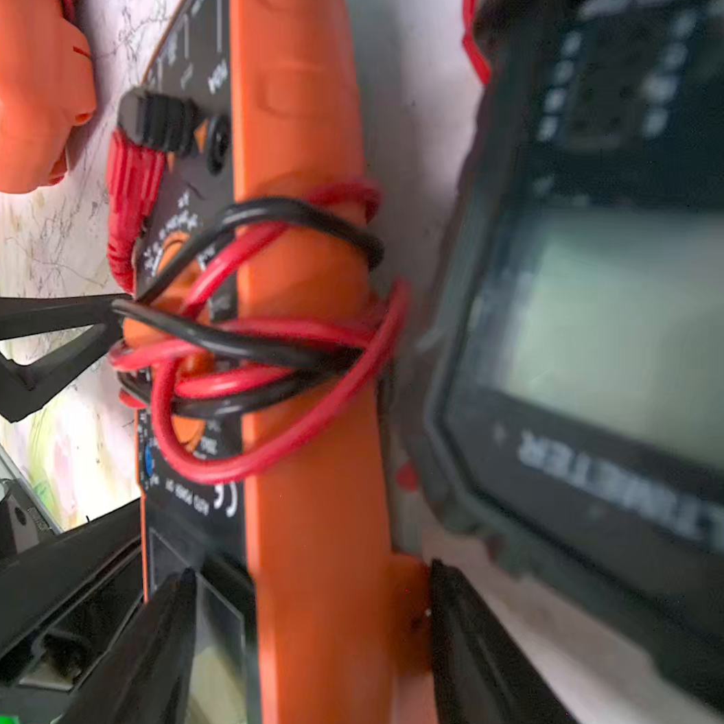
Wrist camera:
If the orange-cased multimeter @ column 309, row 640 is nudged a bit to the right in the camera view, does the horizontal gap between it and the black multimeter @ column 690, row 234 shrink?

yes

Assuming they are the same real size, which would fill more of this camera's frame, the orange-cased multimeter @ column 309, row 640 or the black multimeter @ column 690, row 234?

the black multimeter

If the black multimeter @ column 690, row 234 and the orange-cased multimeter @ column 309, row 640 were packed in a box in reverse order from how the photo shows them, which side would the black multimeter @ column 690, row 234 be on, right or left?

left

Does reaching the orange-cased multimeter @ column 309, row 640 with the camera take a longer move than reaching the black multimeter @ column 690, row 234?

yes

